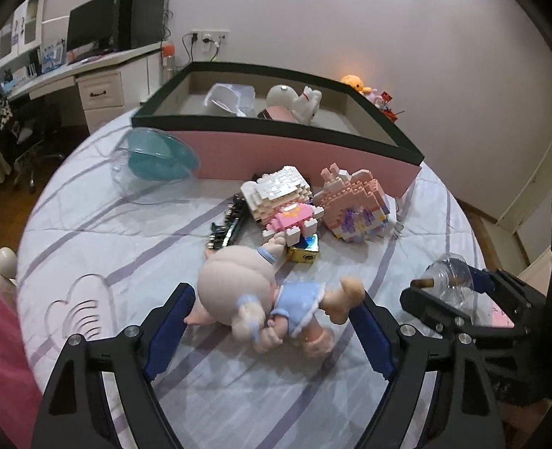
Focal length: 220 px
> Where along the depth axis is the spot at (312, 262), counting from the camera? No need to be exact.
Roughly 6 inches.
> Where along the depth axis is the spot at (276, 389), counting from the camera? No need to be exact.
Roughly 4 inches.
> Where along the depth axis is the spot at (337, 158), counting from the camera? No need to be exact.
Roughly 7 inches.
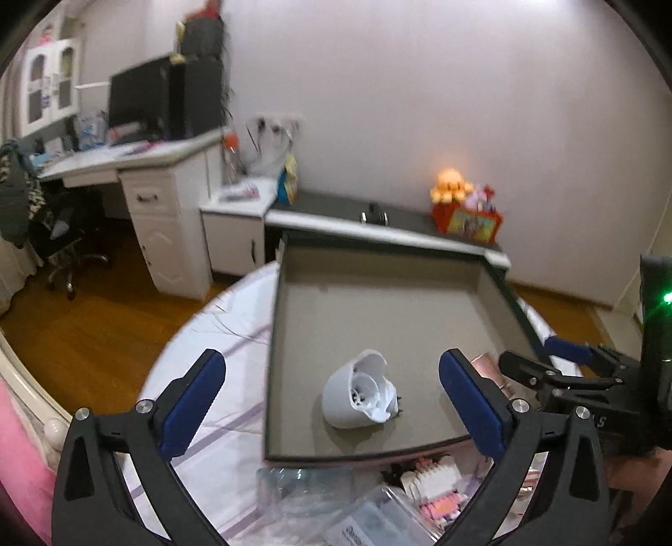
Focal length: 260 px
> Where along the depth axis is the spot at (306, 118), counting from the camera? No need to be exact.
Roughly 42 inches.
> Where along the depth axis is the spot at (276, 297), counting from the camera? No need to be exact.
Roughly 9 inches.
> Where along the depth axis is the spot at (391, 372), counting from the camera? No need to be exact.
Roughly 9 inches.
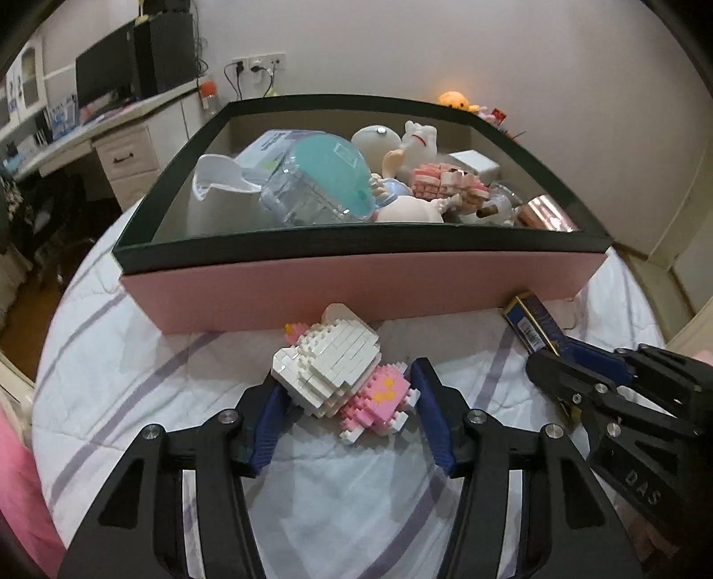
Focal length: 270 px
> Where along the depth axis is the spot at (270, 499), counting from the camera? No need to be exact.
Roughly 3 inches.
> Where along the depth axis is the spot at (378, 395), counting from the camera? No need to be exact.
Roughly 4 inches.
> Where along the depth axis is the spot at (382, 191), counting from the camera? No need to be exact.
Roughly 5 inches.
